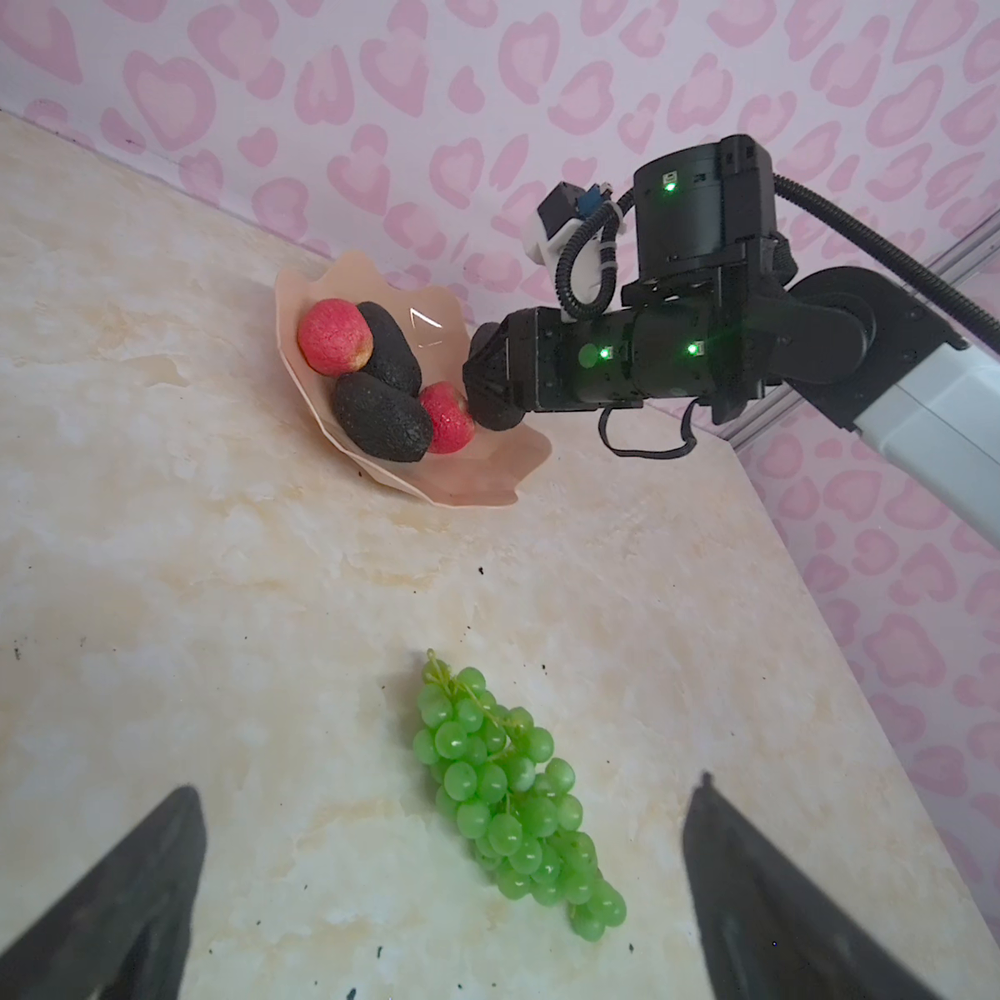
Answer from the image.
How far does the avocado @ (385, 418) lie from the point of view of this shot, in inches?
Maybe 16.7 inches.

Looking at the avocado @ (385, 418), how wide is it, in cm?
About 5.1 centimeters, judging by the image.

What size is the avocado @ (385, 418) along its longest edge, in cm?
Maybe 8.5 centimeters.

